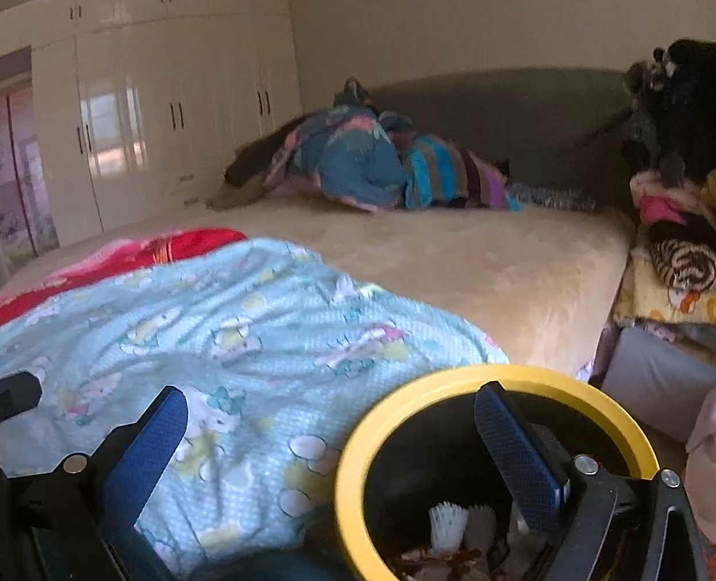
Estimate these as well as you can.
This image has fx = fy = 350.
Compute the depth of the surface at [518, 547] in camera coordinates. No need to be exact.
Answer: 27 cm.
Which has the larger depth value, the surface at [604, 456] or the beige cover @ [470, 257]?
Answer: The beige cover @ [470, 257].
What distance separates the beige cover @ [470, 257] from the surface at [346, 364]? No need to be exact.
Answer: 44 cm.
